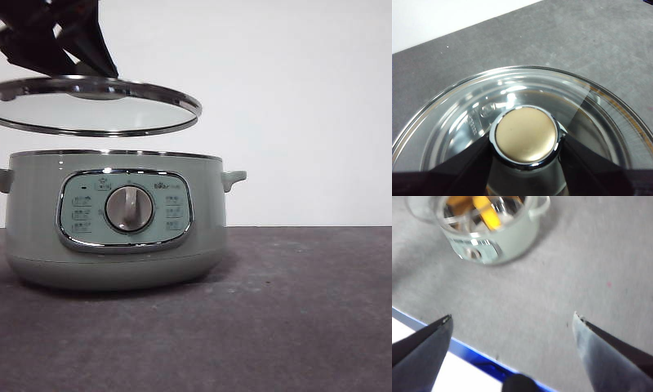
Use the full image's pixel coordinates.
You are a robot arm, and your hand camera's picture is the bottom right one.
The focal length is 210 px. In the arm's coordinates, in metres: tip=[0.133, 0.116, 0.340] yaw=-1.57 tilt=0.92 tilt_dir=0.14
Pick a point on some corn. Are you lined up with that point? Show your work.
Corn: at (486, 212)
Going straight down, the gripper lands at: (544, 381)
Error right in the picture: about -0.115 m
Error up in the picture: about 0.367 m
Picture right, in the arm's axes = (cos(yaw), sin(yaw)) = (cos(-1.57), sin(-1.57)) = (0.001, -1.000)
Picture up, in the arm's axes = (-sin(yaw), cos(yaw)) = (1.000, 0.001)
Move = error right * picture right + error up * picture up = -0.115 * (0.001, -1.000) + 0.367 * (1.000, 0.001) = (0.367, 0.115) m
Target = tip + move = (0.133, 0.116) + (0.367, 0.115) = (0.500, 0.231) m
Distance to move = sqrt(0.367^2 + 0.115^2) = 0.385 m
Lined up (within 0.02 m)? 0.385 >= 0.02, so no
